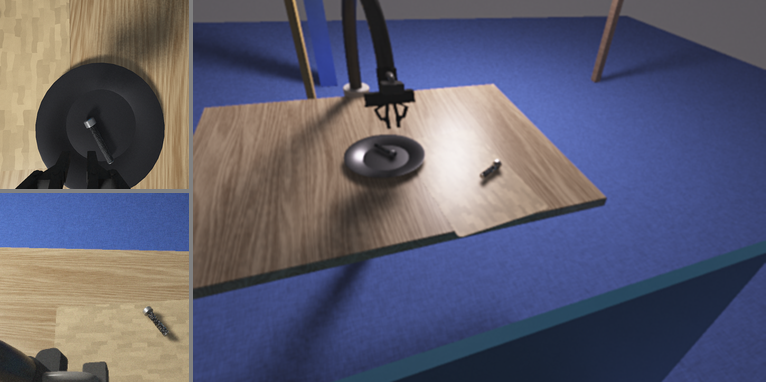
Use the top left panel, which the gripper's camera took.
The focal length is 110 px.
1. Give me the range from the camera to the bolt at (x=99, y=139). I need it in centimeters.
17.5
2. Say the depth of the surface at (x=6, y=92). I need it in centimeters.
19.0
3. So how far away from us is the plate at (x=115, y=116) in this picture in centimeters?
19.4
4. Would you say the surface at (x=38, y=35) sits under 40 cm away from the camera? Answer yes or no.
yes
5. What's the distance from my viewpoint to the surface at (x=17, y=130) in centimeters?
18.4
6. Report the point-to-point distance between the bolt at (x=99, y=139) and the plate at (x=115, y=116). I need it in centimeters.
4.9
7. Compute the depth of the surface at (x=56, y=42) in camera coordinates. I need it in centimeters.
20.6
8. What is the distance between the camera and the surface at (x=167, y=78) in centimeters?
21.4
